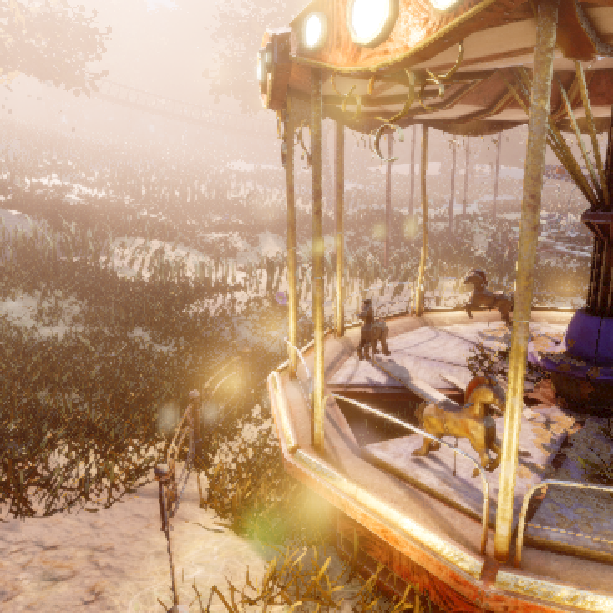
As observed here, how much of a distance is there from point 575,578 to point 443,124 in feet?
25.1

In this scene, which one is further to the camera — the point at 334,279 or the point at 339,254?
the point at 334,279

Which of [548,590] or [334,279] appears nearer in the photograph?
[548,590]

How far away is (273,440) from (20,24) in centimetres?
2723

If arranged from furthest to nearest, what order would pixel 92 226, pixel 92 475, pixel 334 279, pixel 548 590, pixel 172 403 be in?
pixel 92 226 → pixel 334 279 → pixel 172 403 → pixel 92 475 → pixel 548 590

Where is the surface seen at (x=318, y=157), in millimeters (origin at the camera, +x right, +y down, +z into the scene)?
(97, -1218, 4397)

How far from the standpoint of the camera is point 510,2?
273cm

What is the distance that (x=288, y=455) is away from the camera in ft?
16.3

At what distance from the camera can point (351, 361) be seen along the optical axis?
25.2 feet

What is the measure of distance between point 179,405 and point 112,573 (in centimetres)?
464

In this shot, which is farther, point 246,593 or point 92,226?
point 92,226

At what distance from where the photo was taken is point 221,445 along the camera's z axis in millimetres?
8491

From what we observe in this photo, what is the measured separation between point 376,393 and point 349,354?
4.63 feet

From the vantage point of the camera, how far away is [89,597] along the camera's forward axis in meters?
4.28

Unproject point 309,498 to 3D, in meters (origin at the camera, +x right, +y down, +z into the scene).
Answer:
(0.04, 2.11, 5.84)

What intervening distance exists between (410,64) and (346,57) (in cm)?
49

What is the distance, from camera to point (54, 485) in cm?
610

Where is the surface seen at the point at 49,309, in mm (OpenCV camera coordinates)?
(-6050, 87, 12589)

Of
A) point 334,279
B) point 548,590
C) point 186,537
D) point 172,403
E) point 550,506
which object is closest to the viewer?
point 548,590

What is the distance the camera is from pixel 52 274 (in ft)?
49.0

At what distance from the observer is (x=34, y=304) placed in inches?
515

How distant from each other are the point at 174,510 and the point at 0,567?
1.89m

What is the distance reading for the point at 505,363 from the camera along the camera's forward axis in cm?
760
